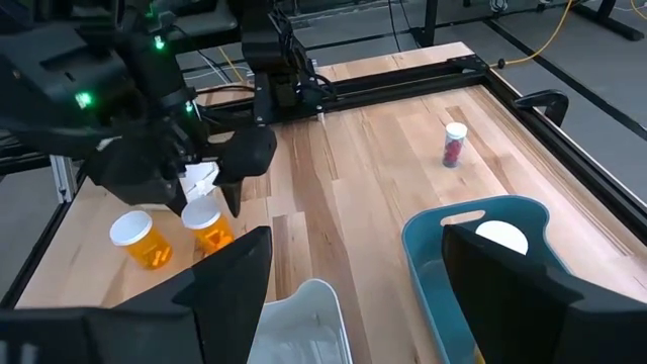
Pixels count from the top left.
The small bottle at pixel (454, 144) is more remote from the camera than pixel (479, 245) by 0.357 m.
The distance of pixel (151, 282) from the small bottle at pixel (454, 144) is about 0.423 m.
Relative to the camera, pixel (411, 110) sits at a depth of 0.576 m.
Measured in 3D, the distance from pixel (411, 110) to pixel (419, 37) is 2.381 m.
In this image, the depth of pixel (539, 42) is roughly 2.423 m.
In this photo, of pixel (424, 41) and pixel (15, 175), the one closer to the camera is pixel (15, 175).
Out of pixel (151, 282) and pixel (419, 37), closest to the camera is pixel (151, 282).
